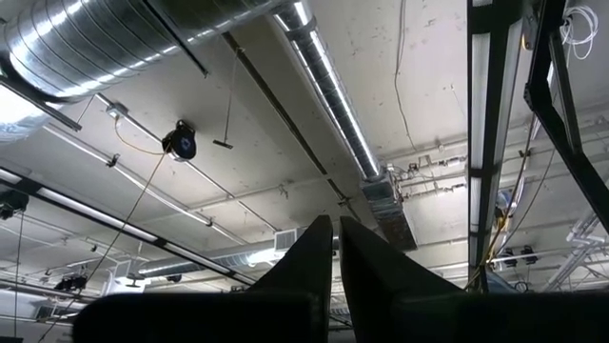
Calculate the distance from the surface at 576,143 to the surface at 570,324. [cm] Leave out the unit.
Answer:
89.5
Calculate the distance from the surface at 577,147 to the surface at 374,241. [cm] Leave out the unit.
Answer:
87.0
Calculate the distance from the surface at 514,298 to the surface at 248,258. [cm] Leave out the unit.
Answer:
350.7
